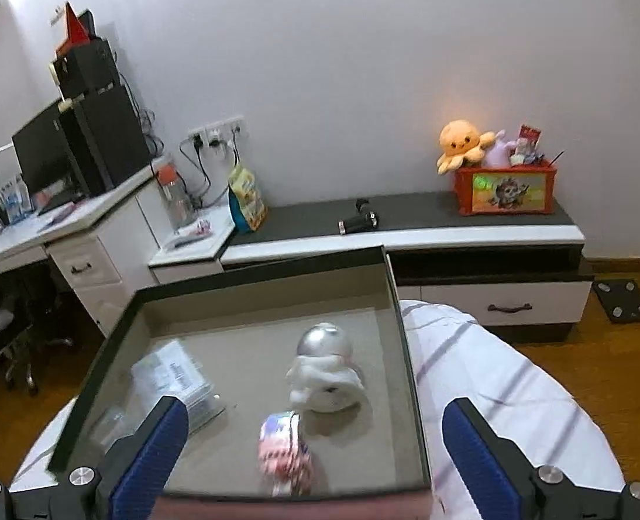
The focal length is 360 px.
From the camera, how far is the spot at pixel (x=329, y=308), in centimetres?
35.8 cm
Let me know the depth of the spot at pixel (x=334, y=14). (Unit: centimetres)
100.0 cm
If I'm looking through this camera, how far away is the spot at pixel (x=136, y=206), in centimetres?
118.0 cm
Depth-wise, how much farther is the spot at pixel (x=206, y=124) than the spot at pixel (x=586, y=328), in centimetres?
24.2 cm
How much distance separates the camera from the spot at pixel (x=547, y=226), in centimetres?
94.3 cm
